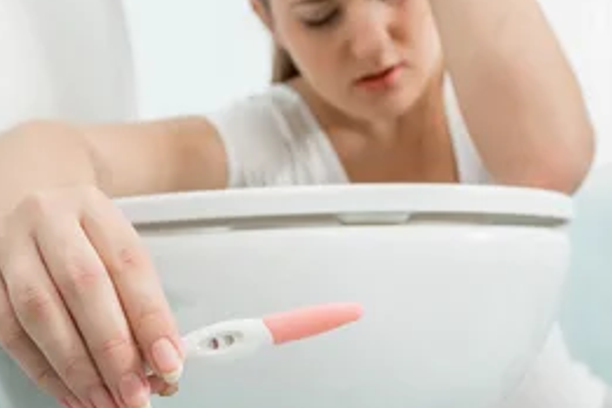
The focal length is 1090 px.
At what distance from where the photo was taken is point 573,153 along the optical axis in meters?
0.80

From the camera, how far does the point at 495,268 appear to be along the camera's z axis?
1.99 ft

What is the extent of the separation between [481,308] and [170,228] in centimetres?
18

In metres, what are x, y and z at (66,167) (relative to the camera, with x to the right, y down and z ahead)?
(-0.15, -0.02, 0.70)

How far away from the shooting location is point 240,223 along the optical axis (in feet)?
1.90

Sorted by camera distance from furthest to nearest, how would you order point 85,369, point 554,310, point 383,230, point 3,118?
point 3,118 > point 554,310 > point 383,230 > point 85,369

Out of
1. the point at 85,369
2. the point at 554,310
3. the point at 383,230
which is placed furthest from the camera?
the point at 554,310

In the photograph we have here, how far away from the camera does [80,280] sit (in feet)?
1.34

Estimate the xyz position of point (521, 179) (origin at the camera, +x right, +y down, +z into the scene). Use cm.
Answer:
(16, -2, 81)

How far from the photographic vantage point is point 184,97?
1364mm

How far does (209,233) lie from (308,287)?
6 centimetres

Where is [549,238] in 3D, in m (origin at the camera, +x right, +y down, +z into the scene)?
(0.14, 0.02, 0.65)

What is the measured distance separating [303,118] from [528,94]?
216 millimetres

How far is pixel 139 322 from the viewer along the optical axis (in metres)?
0.41

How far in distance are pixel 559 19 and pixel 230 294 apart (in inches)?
33.7

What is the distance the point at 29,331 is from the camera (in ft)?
1.39

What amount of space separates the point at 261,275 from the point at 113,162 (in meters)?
0.24

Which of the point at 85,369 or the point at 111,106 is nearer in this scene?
the point at 85,369

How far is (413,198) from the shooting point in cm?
58

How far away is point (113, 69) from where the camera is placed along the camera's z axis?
1.00 metres

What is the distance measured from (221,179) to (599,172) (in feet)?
1.82

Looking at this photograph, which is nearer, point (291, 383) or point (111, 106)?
point (291, 383)

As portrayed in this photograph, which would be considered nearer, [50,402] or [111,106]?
[50,402]
